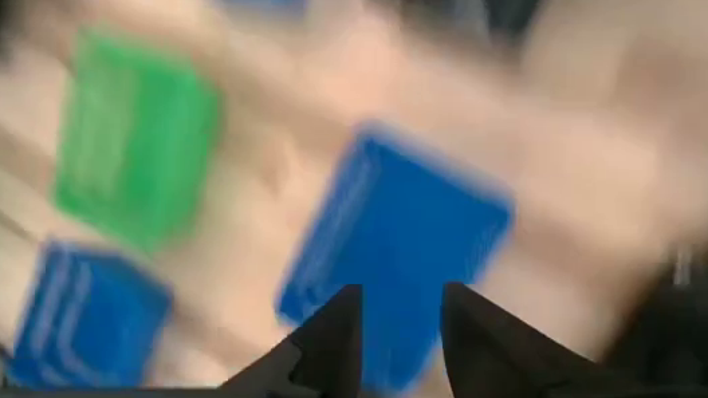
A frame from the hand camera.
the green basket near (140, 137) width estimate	128 mm
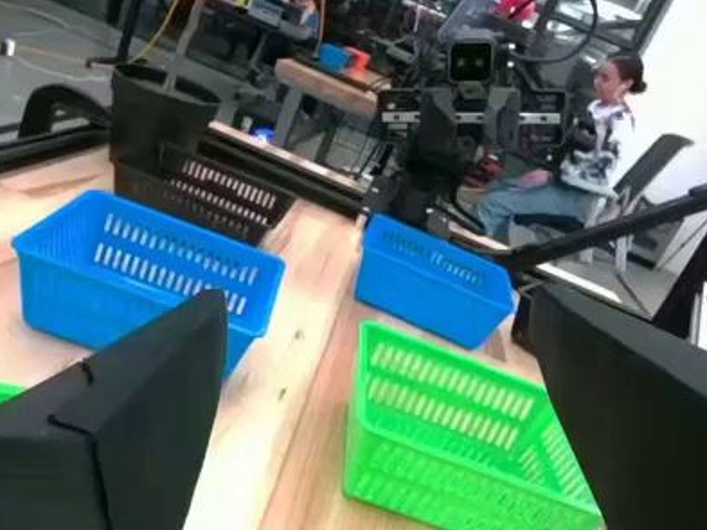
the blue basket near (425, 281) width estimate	143 mm
